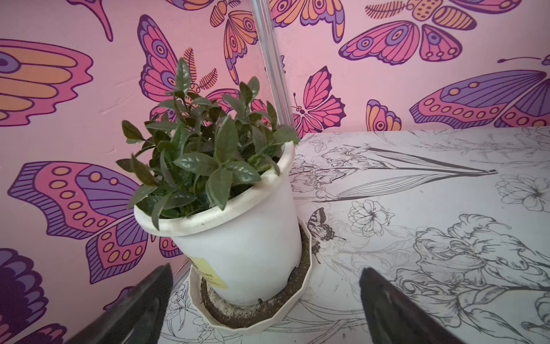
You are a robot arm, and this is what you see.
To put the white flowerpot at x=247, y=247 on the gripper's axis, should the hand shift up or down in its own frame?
down
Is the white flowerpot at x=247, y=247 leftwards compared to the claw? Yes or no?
yes
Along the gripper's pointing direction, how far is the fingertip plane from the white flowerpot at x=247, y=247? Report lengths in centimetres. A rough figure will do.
about 6 cm
